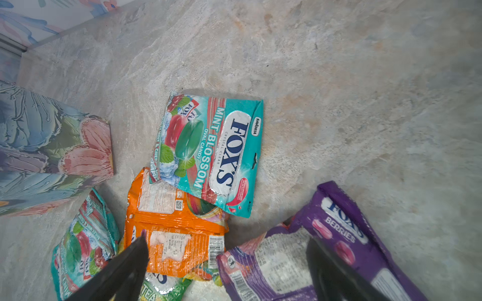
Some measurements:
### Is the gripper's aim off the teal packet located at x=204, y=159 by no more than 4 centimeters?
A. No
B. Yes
B.

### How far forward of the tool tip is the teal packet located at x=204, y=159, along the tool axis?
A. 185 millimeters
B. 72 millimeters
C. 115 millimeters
C.

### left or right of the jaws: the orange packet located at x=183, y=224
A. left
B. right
A.

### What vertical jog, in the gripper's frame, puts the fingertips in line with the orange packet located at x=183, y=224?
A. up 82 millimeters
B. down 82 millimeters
B.

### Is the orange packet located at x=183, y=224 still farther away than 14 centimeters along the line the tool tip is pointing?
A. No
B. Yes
A.

